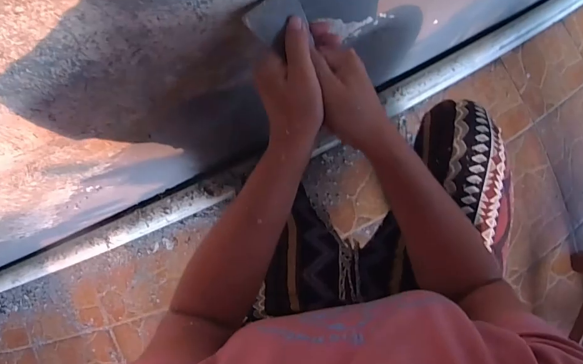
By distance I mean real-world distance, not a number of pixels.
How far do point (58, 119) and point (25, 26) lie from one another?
6.09 inches

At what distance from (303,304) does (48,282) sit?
73.4 cm

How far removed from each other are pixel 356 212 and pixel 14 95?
2.338 feet

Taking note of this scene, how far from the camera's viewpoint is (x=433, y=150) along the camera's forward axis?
442 millimetres

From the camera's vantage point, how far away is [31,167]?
1.345 ft

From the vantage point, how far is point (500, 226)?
42.8cm

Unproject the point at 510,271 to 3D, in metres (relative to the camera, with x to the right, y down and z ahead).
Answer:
(0.545, 0.223, 0.807)

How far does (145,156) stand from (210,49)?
10.45 inches

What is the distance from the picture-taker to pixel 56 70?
27.2 cm

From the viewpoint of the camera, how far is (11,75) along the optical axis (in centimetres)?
24.2

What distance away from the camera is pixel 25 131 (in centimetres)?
32.9

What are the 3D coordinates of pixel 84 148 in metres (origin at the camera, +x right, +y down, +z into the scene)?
(-0.262, -0.040, 0.439)

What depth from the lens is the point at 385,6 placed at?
47.0cm

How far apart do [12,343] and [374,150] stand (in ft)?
3.669

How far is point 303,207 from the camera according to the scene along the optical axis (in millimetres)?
649

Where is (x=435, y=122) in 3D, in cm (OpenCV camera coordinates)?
(17.9, -6.7, 44.5)

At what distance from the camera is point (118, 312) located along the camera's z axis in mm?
846
